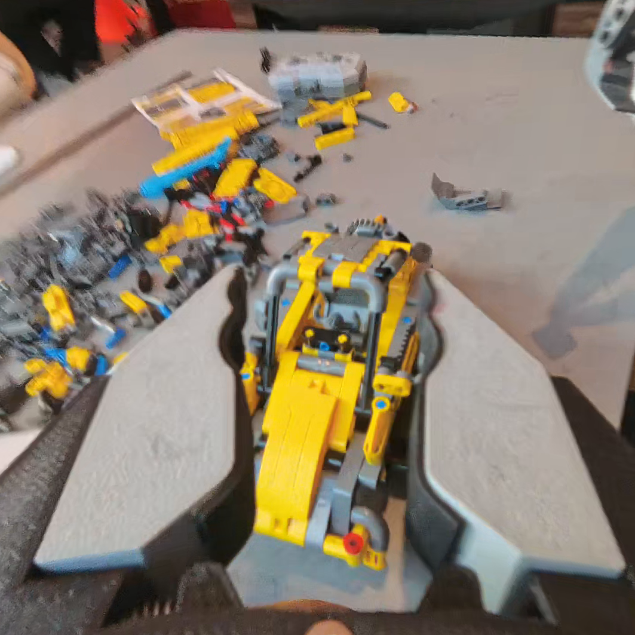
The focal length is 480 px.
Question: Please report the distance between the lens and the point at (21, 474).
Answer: 2.9 inches

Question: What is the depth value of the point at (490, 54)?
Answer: 21.9 inches

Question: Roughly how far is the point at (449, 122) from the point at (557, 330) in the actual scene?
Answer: 10.7 inches

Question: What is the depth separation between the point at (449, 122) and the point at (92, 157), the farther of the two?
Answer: 3.2 inches

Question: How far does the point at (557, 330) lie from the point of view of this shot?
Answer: 10.9 inches

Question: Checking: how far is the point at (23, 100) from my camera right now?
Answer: 21.7 inches

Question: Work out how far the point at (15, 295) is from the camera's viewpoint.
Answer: 14.5 inches

